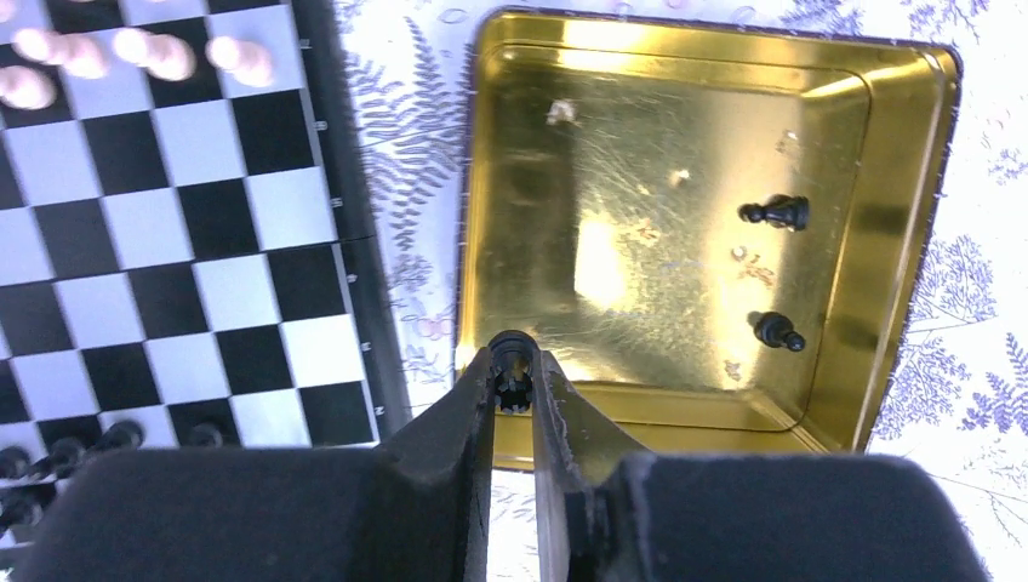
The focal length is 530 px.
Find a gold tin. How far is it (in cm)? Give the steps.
Pixel: (651, 124)
Opposite edges: (466, 219), (918, 258)
Apparent span = sqrt((918 - 466)**2 + (258 - 219)**2) = 454 px
Actual span ~ 17.6 cm
Depth = focal length * actual span / apparent span = 530 * 17.6 / 454 = 20.5 cm
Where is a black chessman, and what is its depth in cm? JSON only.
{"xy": [783, 212], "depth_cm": 22.4}
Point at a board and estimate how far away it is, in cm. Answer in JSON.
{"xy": [194, 303], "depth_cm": 23.1}
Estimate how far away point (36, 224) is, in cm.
22.3
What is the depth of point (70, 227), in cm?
22.3
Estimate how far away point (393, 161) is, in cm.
23.4
